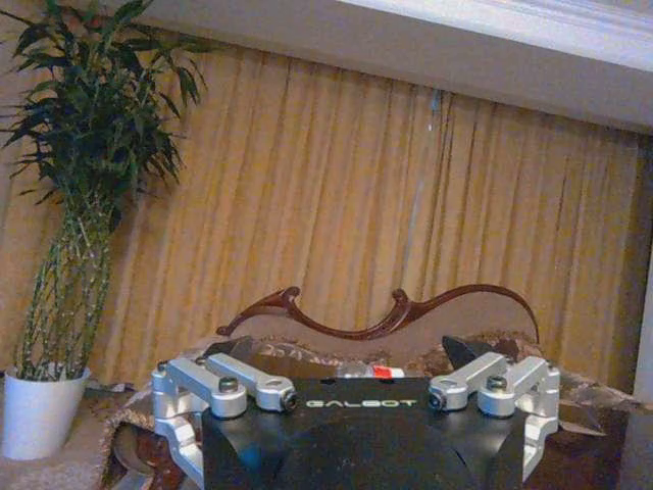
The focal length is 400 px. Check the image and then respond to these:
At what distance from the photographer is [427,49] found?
215.8 centimetres

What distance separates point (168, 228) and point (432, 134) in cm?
182.0

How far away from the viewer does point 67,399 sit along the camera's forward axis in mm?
1778

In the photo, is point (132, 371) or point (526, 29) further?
point (132, 371)

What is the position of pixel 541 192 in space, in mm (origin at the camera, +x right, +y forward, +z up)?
(1478, 2769, 399)

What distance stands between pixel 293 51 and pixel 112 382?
2.33m

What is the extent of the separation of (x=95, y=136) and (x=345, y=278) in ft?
5.18

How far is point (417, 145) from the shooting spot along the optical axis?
2.67 m

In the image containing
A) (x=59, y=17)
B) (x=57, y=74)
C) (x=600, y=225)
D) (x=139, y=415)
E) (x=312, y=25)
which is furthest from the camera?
(x=600, y=225)

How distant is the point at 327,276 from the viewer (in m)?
2.60

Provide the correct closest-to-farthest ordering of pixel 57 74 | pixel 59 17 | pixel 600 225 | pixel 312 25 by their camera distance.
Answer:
pixel 59 17 < pixel 312 25 < pixel 57 74 < pixel 600 225

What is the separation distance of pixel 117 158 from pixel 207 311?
108.2 cm

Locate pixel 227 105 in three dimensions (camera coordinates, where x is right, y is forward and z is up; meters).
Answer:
(-0.646, 2.564, 0.924)

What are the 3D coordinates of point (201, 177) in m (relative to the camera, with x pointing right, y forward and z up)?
(-0.800, 2.537, 0.461)

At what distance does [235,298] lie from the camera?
2545mm

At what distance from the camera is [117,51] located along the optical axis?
1.87 m

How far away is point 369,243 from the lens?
2626mm

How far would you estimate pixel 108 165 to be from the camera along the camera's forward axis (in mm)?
1801

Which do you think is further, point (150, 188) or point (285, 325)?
point (150, 188)

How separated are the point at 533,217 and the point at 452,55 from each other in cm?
125.8

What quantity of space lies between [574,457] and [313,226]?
82.34 inches

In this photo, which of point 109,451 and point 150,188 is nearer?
point 109,451

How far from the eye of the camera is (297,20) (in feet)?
6.88
